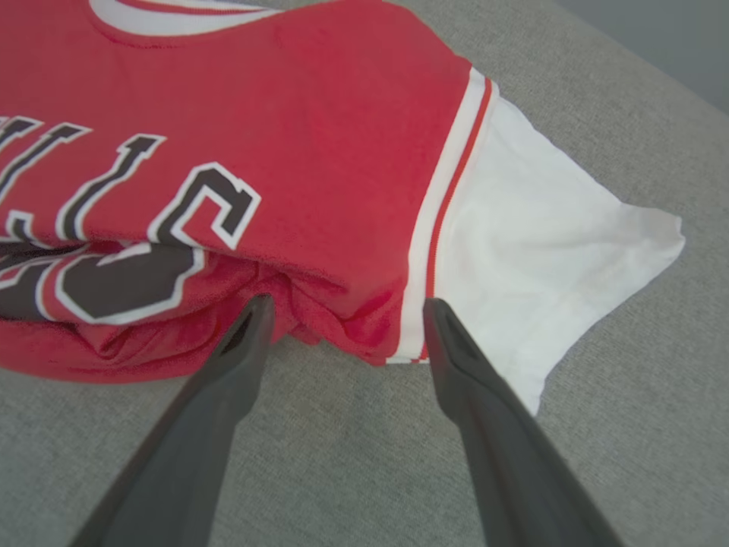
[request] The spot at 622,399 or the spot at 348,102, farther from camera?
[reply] the spot at 622,399
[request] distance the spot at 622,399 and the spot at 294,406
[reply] 14.9 cm
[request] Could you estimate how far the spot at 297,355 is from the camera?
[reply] 15.7 cm
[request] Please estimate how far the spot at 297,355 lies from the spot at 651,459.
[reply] 16.7 cm
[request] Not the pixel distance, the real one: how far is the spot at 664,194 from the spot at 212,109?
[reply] 23.3 cm
